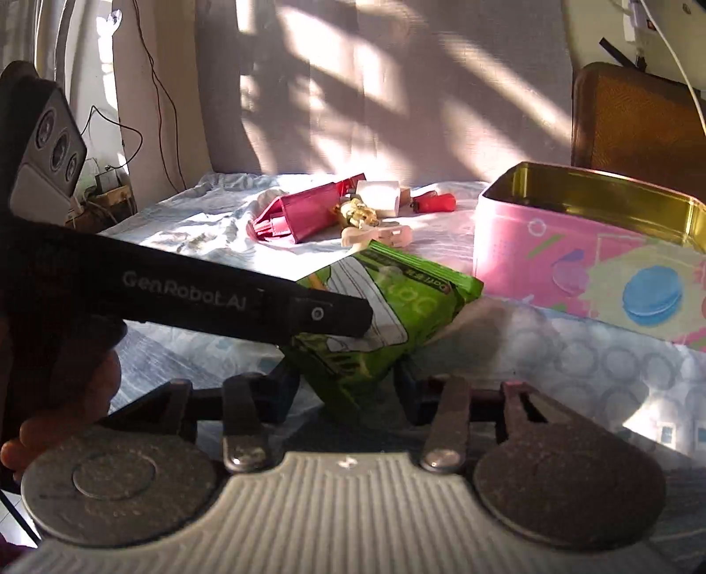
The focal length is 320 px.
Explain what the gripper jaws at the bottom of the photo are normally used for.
They are used to grasp, hold and move objects.

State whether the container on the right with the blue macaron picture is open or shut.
Open, with no lid on

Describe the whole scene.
A gripper reaches over a surface covered with a light blue patterned cloth, with a shiny green packet between its jaws and a second black device marked GenRobot.AI reaching in from the left. A pink tin stands on the right, and a small group of red, pink, white and gold items lies further back. Sunlight casts bright patches and shadows across the pale backdrop behind them.

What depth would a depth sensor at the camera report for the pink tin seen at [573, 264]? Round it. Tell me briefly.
About 18 centimetres from the camera.

